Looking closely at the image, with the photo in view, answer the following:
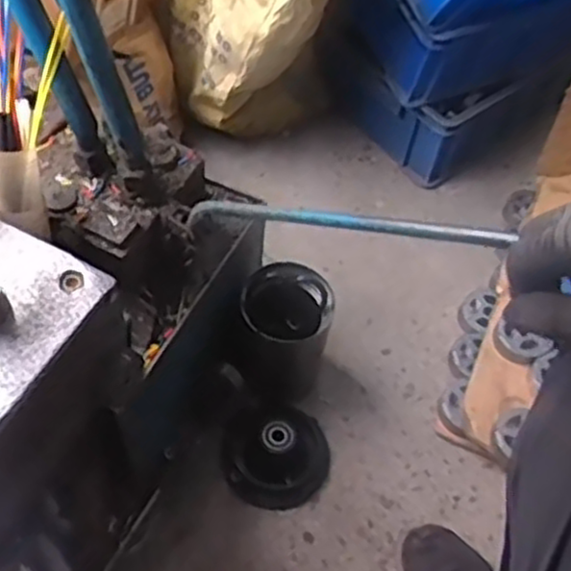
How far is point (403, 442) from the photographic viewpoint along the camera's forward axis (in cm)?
102.6

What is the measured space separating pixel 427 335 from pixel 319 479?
0.30 meters

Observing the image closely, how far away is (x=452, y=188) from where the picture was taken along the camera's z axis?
1.32 meters

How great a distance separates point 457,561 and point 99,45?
0.70 meters

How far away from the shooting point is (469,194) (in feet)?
4.36

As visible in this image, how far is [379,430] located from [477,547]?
0.20 meters

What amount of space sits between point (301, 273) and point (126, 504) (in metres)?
0.37

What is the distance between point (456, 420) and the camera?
1000 millimetres

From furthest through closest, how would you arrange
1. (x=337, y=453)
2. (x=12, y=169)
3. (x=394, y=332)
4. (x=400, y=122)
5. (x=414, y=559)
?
(x=400, y=122) → (x=394, y=332) → (x=337, y=453) → (x=414, y=559) → (x=12, y=169)

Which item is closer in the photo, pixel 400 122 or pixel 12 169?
pixel 12 169

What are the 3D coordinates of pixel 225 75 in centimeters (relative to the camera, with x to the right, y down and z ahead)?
(-9.4, -32.0, 114.8)

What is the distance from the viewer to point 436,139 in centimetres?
123.7

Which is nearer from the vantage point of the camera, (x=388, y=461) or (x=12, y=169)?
(x=12, y=169)

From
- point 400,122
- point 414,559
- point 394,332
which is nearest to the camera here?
point 414,559

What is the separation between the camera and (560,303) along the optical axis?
41.8 cm

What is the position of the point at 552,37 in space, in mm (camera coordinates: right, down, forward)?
(410, -379, 1191)

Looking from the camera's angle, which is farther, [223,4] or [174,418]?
[223,4]

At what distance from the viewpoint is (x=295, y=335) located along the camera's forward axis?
0.97 metres

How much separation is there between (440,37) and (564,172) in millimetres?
390

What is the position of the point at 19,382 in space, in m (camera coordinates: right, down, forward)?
(-0.195, 0.071, 0.519)

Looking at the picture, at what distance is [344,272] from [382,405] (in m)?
0.23

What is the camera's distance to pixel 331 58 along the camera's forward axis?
1.32m

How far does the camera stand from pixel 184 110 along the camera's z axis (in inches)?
51.36
